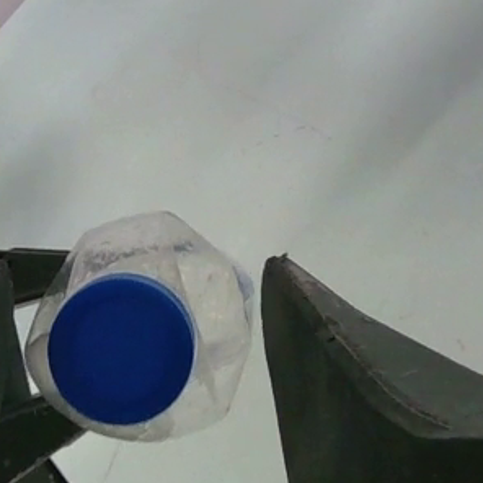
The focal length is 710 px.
Operator: Confirm or deny: the small round blue plastic cap is wider than 6 cm.
[a] Yes
[b] No
Robot: [b]
